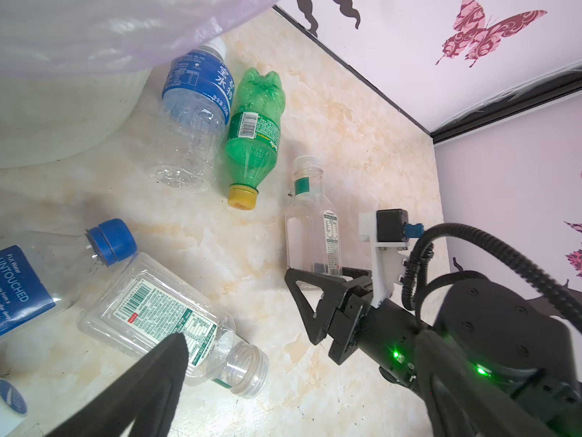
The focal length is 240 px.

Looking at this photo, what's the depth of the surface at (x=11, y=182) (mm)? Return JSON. {"answer_mm": 189}
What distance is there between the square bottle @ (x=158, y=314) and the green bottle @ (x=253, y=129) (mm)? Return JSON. {"answer_mm": 181}
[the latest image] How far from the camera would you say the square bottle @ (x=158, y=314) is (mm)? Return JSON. {"answer_mm": 183}
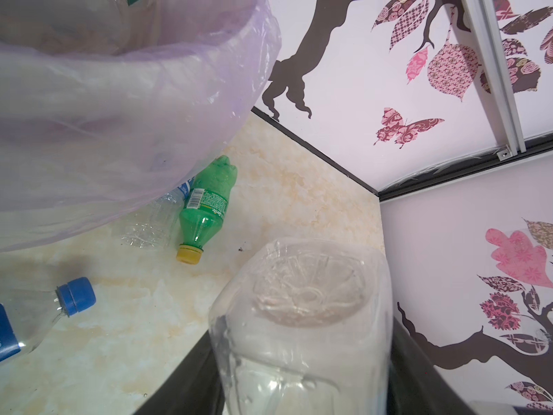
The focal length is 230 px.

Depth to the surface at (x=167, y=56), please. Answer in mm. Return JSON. {"answer_mm": 84}
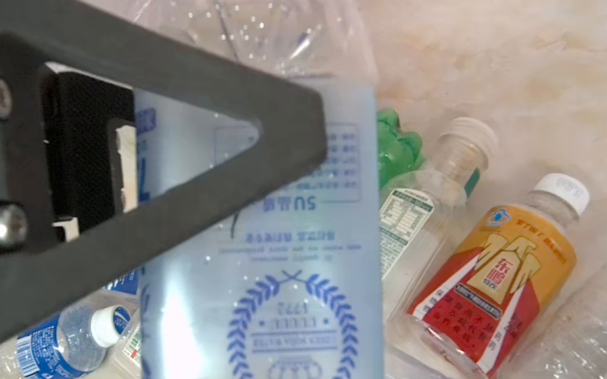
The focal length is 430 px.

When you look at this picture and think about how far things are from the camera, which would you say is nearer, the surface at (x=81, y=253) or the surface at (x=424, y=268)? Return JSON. {"answer": "surface at (x=81, y=253)"}
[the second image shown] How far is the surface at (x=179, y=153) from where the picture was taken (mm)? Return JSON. {"answer_mm": 133}
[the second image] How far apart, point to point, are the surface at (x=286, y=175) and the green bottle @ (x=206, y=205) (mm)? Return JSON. {"answer_mm": 255}
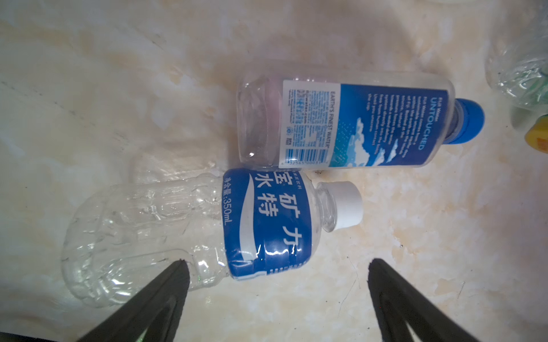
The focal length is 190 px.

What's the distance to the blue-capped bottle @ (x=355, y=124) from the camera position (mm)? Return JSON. {"answer_mm": 95}
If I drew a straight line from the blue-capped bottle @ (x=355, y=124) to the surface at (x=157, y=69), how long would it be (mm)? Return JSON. {"answer_mm": 120}
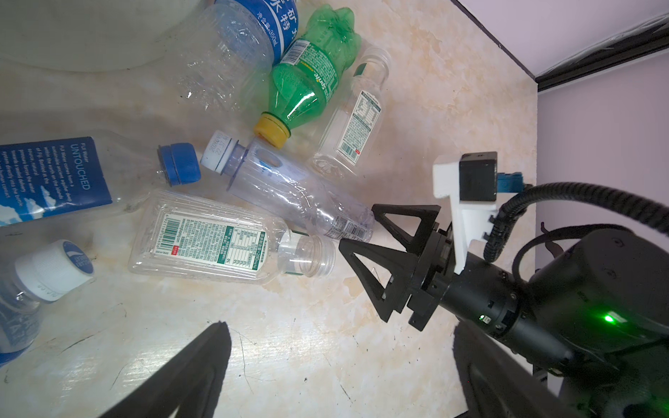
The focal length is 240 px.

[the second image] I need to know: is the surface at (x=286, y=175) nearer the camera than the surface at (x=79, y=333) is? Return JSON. {"answer": false}
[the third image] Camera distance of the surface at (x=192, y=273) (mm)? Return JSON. {"answer_mm": 94}
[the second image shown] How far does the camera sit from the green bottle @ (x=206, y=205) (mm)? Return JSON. {"answer_mm": 342}
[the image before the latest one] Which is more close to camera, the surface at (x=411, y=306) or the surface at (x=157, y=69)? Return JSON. {"answer": "surface at (x=411, y=306)"}
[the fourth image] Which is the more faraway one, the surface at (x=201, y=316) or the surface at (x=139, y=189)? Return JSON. {"answer": "surface at (x=201, y=316)"}
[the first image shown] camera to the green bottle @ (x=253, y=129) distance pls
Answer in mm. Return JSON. {"answer_mm": 258}
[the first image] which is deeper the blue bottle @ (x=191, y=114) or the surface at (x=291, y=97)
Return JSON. {"answer": "surface at (x=291, y=97)"}
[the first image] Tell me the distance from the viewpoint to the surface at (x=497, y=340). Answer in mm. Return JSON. {"answer_mm": 148}
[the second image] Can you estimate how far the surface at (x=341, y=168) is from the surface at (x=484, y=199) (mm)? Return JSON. {"answer_mm": 443}
